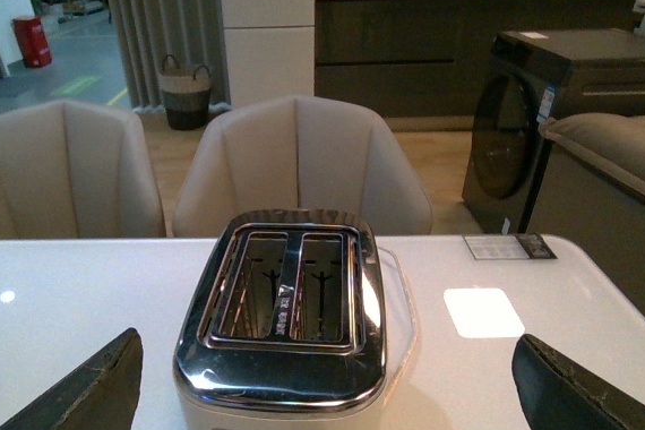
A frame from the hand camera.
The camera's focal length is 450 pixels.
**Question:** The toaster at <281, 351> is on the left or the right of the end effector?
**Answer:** Left

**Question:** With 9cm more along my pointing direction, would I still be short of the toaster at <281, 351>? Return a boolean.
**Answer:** True

